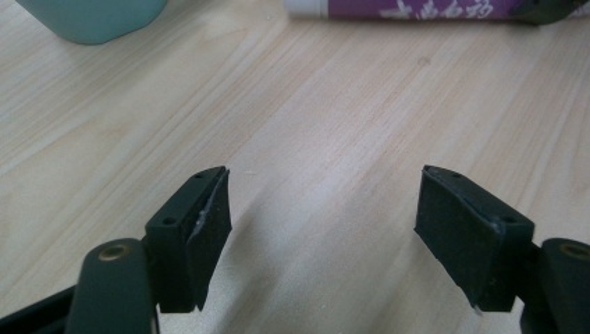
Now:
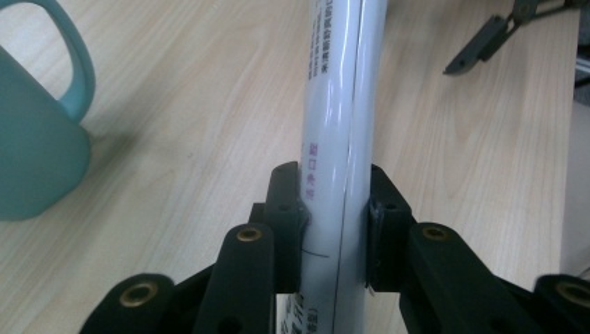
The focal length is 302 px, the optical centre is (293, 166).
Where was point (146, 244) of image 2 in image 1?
[197, 91]
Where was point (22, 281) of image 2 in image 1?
[68, 97]
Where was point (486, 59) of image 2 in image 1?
moved
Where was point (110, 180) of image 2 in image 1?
[179, 26]
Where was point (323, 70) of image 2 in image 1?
moved
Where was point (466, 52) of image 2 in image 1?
moved
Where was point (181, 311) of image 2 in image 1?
on the gripper
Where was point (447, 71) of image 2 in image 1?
moved
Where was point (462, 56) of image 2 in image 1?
moved
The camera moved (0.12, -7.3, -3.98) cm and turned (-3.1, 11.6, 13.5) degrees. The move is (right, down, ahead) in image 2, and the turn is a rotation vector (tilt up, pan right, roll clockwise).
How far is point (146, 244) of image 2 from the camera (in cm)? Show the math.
Same point in image 1: (197, 91)
Lens distortion: small
With the camera's turn undone = (197, 91) rotated by (3.1, -11.6, -13.5) degrees = (103, 100)
Disparity in y = 100 - 244 = -144 px
Pixels from centre = 100 - 166 = -66 px
Depth = (focal length · move down - pixels from centre · move ahead) / disparity = (302 · (-7.3) - (-66) · (-3.98)) / (-144) = (-2204.6 - 262.68) / (-144) = -2467.28 / (-144) = 17.1 cm
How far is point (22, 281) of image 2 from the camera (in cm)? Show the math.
Same point in image 1: (68, 97)
Lens distortion: small
With the camera's turn undone = (68, 97) rotated by (3.1, -11.6, -13.5) degrees = (-64, 138)
Disparity in y = 138 - 281 = -143 px
Pixels from centre = 138 - 166 = -28 px
Depth = (focal length · move down - pixels from centre · move ahead) / disparity = (302 · (-7.3) - (-28) · (-3.98)) / (-143) = (-2204.6 - 111.44) / (-143) = -2316.04 / (-143) = 16.2 cm
